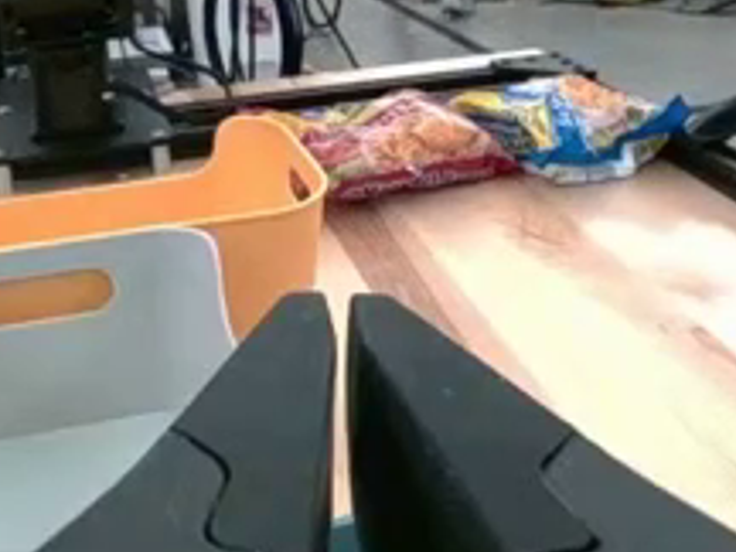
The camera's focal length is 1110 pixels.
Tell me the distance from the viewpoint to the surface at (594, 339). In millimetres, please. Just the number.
536
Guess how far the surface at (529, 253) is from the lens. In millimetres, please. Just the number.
627
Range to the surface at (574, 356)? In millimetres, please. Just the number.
520
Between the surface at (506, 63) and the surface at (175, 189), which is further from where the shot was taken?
surface at (506, 63)
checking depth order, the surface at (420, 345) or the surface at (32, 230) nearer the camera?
surface at (420, 345)
